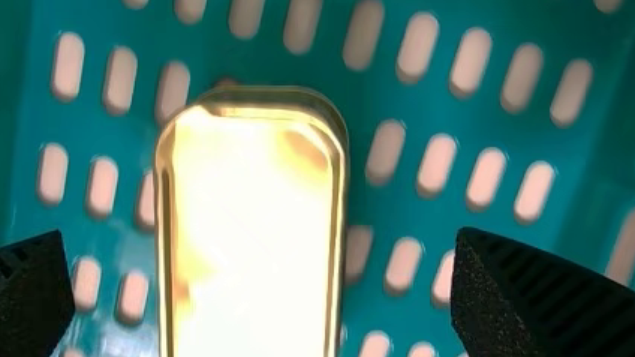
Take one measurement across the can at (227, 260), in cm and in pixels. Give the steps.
Real size ≈ 5.0 cm
Opposite edges: (158, 257), (342, 266)
Apparent size = sqrt((342 - 158)^2 + (266 - 257)^2) = 184 px
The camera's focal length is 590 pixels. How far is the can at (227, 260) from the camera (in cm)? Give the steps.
Depth = focal length * real size / apparent size = 590 * 5.0 / 184 = 16.0 cm
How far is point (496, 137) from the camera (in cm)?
19.5
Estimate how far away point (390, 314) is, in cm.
21.3
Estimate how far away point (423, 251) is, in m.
0.206
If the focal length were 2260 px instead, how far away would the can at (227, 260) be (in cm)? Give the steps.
Depth = focal length * real size / apparent size = 2260 * 5.0 / 184 = 61.4 cm
